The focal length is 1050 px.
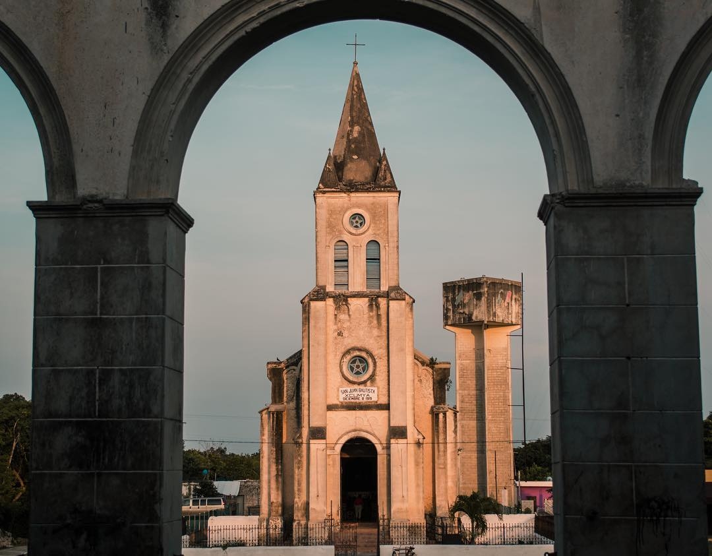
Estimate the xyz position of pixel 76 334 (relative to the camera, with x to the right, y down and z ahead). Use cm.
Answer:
(-188, 38, 705)

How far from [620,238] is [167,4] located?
346cm

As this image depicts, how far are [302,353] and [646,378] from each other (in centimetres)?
3408

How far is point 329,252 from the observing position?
40.9 m

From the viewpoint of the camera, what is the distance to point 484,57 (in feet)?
24.8

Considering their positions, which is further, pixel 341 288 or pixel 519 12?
pixel 341 288

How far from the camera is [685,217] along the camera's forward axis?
698cm

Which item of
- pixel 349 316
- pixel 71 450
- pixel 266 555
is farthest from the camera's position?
pixel 349 316

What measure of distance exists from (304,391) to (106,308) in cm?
3350

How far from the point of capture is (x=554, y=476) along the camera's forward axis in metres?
7.24

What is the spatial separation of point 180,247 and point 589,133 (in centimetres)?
296

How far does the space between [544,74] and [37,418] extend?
4.10 meters

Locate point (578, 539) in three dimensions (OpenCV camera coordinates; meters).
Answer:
(1.42, 1.67, 6.70)

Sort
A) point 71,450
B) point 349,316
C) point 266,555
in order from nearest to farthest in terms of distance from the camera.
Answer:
point 71,450, point 266,555, point 349,316

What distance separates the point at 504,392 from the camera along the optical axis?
56000 millimetres

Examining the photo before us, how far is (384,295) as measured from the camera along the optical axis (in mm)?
40656

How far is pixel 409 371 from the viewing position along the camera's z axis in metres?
40.5

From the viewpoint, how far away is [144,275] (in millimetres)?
7086

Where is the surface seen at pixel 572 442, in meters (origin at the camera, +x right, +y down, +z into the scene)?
(1.40, 1.07, 6.80)

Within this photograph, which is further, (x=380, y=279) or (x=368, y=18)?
(x=380, y=279)

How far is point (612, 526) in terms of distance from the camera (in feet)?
22.0

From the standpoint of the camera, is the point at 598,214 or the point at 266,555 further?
the point at 266,555

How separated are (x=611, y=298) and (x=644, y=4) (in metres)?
2.00
